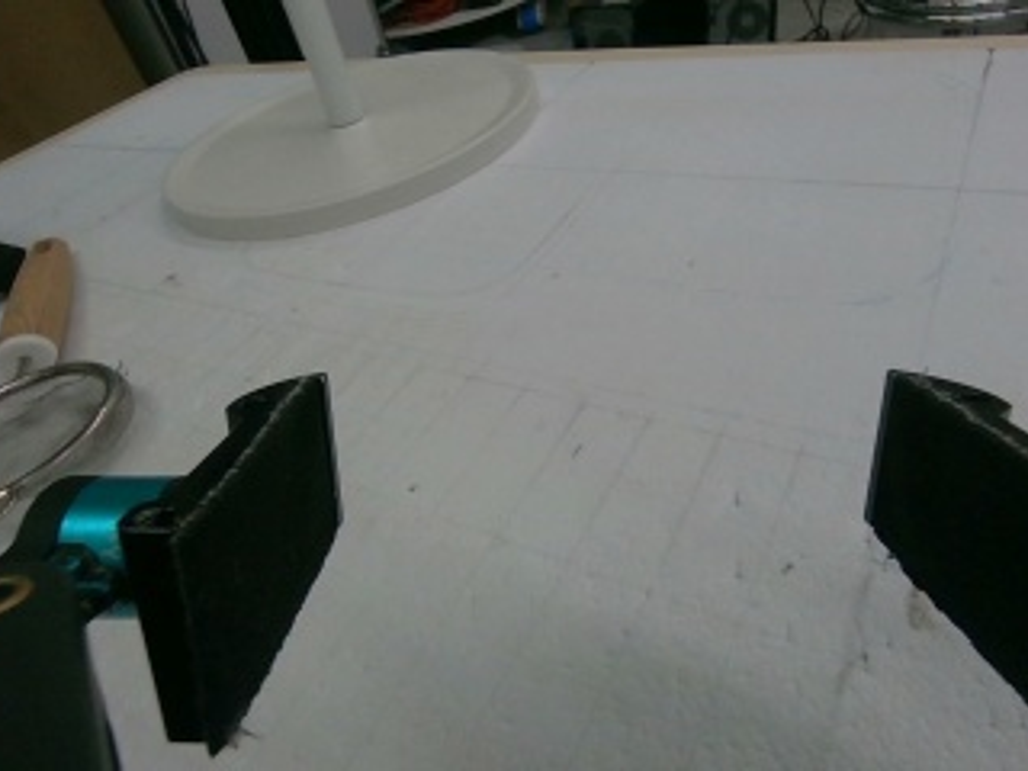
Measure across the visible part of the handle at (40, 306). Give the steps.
Physical size ≈ 2.3 cm
Endpoints: (12, 298), (64, 314)
Apparent size = √((64 − 12)² + (314 − 298)²) = 54 px
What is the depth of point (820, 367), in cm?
18.6
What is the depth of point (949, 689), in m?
0.122
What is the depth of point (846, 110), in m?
0.295
